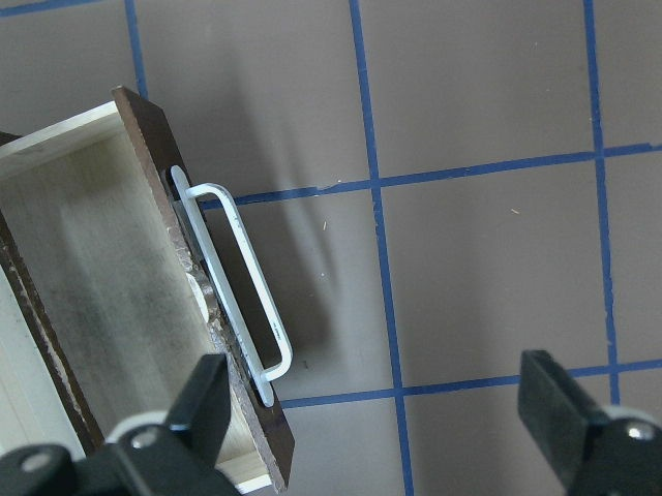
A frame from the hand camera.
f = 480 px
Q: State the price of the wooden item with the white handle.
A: I can't tell its price from the photo.
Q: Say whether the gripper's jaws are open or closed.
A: open
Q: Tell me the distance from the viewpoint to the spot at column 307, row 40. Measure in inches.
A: 20.1 inches.
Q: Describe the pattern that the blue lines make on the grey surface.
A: a grid
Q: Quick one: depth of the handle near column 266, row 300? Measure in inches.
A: 15.0 inches.
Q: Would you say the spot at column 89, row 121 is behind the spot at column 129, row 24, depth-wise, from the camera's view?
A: No.
